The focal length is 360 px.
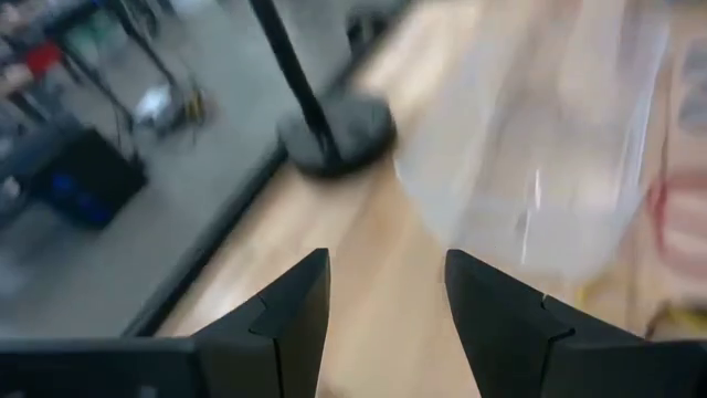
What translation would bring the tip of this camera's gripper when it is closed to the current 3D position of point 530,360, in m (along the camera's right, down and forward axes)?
(0.021, 0.009, -0.046)

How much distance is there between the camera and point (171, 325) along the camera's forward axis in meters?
0.33

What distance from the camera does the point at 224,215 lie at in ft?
1.26

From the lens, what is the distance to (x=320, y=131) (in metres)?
0.39

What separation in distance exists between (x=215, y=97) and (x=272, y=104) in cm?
73.3

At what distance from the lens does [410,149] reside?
366mm

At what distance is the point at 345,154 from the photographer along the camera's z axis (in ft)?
1.17

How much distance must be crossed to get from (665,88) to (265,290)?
0.37 meters

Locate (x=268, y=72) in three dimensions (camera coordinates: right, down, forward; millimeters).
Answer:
(-709, -1053, 2888)

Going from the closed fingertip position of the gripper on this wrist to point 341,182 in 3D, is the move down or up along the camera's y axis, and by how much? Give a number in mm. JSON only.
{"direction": "up", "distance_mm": 39}

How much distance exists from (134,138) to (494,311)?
10.938 feet

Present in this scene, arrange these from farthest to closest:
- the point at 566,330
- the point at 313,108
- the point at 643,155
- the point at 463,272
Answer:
1. the point at 313,108
2. the point at 643,155
3. the point at 463,272
4. the point at 566,330

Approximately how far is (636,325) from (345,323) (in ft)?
0.59

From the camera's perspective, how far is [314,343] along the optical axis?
0.08 m

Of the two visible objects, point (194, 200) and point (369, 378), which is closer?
point (369, 378)

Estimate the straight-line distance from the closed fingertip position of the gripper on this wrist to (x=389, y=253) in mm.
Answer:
186

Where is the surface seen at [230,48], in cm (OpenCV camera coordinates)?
(-128.6, -157.2, 362.3)

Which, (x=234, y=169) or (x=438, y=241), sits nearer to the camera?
(x=438, y=241)

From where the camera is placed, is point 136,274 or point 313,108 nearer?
point 313,108

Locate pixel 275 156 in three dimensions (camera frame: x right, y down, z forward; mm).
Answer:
(-95, -54, 421)

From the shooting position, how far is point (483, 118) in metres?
0.36

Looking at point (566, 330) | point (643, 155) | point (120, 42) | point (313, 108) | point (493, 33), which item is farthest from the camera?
point (120, 42)

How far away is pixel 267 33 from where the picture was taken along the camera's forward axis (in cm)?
34.4

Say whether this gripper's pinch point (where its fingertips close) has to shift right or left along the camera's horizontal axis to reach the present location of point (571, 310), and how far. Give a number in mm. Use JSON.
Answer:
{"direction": "right", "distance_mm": 31}

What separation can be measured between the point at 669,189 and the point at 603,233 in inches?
2.23

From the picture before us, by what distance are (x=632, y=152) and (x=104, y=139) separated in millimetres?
2564

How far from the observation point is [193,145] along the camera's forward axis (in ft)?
8.34
